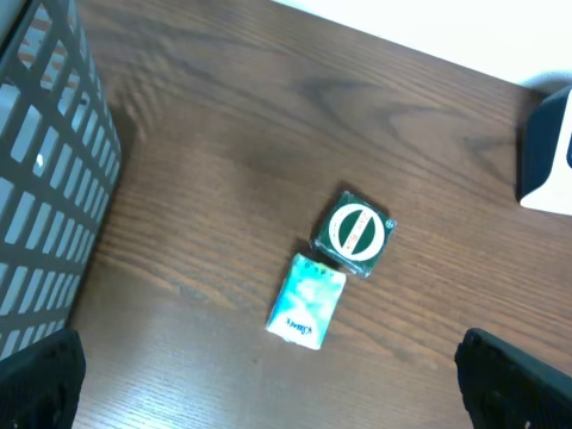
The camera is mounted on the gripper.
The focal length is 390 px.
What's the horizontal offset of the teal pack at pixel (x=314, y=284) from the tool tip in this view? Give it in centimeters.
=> 4.3 cm right
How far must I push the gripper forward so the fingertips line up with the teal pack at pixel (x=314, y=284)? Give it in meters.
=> 0.220 m
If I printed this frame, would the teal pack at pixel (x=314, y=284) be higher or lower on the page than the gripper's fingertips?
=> higher
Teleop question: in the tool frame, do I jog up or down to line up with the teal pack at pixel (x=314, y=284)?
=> down
